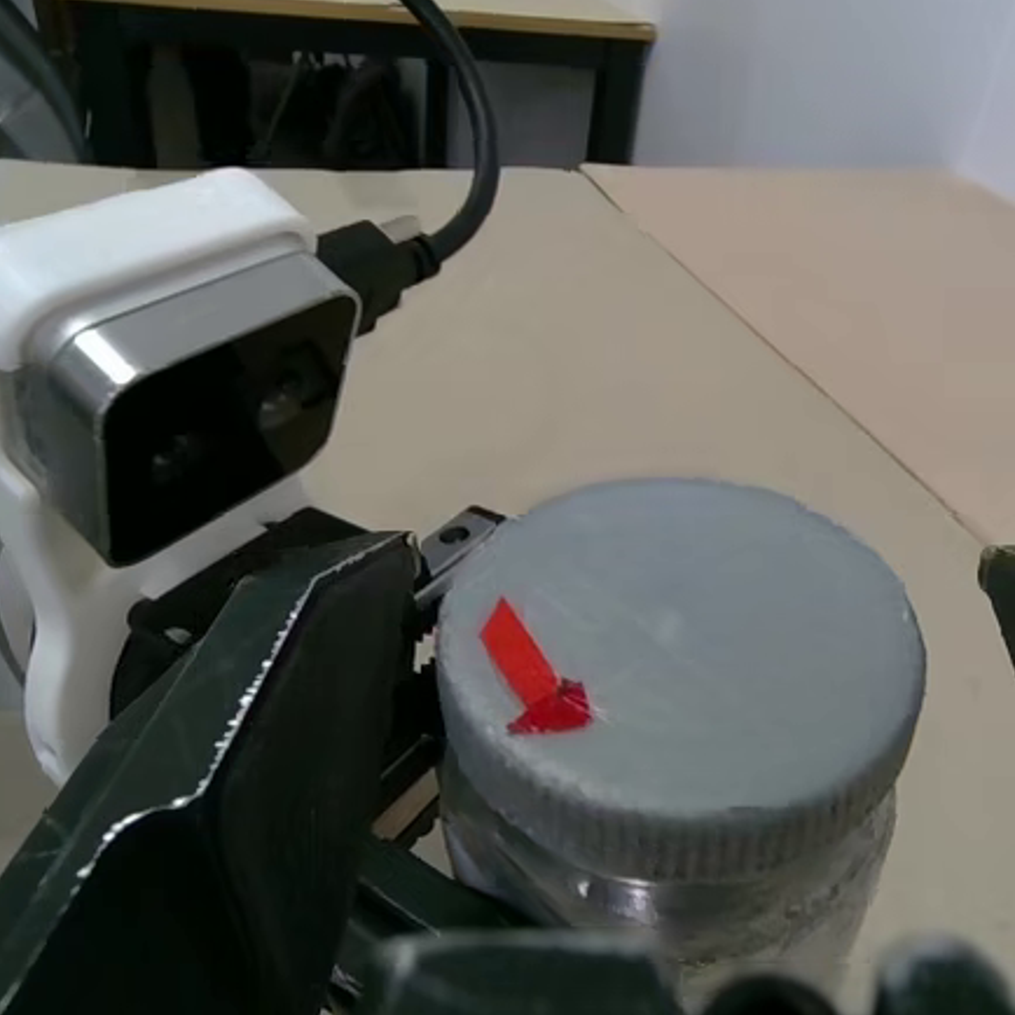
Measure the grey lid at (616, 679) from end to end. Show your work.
Physical size: about 4.5 cm
Edges: (440, 679), (922, 679)
Size in pixels = 922 - 440 = 482 px
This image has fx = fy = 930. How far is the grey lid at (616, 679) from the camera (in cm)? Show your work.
Depth = focal length * physical size / size in pixels = 930 * 4.5 / 482 = 8.7 cm
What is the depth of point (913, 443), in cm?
43.5
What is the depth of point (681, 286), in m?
0.56
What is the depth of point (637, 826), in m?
0.07
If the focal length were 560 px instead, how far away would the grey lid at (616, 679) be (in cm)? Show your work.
Depth = focal length * physical size / size in pixels = 560 * 4.5 / 482 = 5.2 cm
